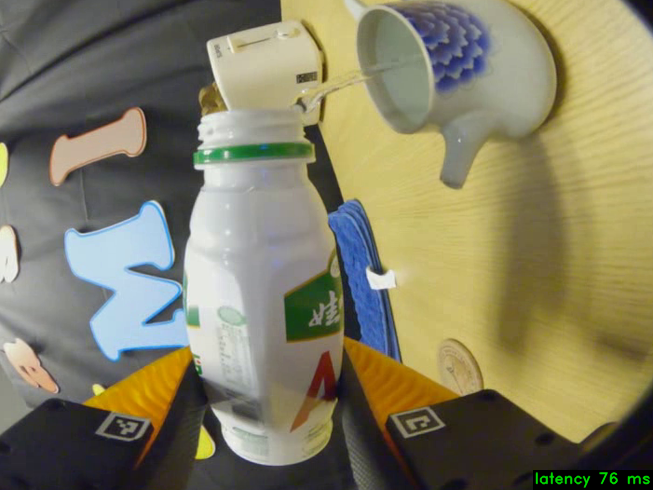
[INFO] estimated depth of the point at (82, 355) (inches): 21.9
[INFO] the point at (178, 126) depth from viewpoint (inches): 20.5
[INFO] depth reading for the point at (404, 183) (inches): 12.1
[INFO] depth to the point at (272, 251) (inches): 3.3
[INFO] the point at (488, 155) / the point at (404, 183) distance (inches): 5.8
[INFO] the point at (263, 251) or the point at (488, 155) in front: point at (263, 251)
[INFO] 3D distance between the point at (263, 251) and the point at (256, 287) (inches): 0.5
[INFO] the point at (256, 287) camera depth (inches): 3.3
